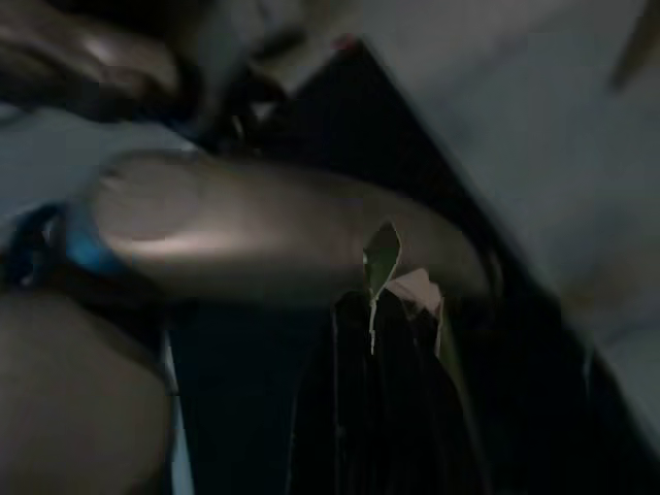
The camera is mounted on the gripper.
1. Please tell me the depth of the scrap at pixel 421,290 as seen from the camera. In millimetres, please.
That's 119 millimetres.
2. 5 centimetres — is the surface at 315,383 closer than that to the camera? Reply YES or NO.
NO.
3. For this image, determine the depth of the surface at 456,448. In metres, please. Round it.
About 0.06 metres.
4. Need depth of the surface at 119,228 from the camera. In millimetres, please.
Approximately 206 millimetres.
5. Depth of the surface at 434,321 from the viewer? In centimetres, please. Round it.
It's 10 centimetres away.
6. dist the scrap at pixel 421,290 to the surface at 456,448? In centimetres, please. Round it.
6 centimetres
